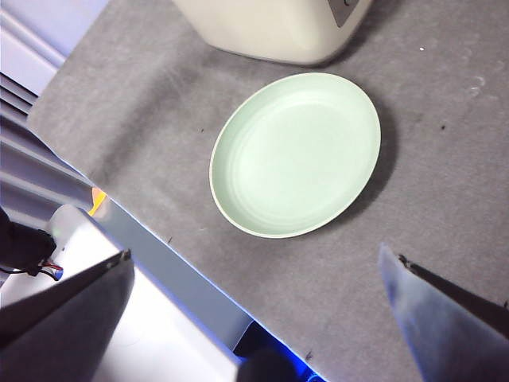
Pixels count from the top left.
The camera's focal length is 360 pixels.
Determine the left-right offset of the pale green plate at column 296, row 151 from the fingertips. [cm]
Estimate: 4.0 cm to the right.
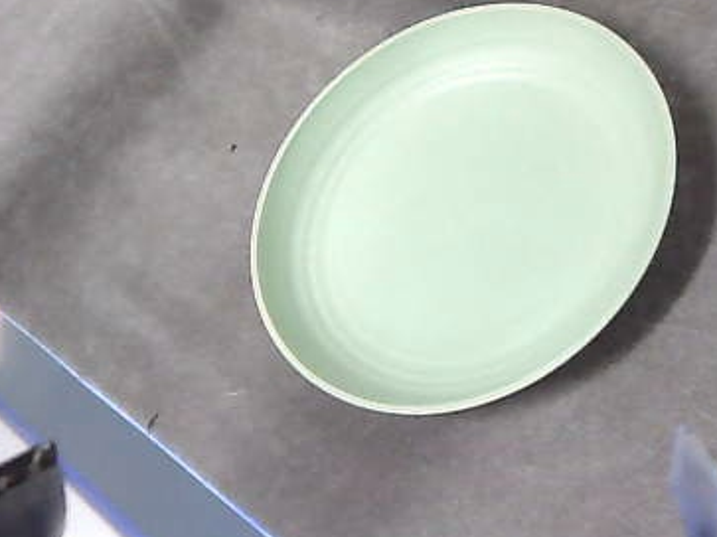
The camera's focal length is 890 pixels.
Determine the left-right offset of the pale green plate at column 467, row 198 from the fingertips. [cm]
Estimate: 4.0 cm to the right.
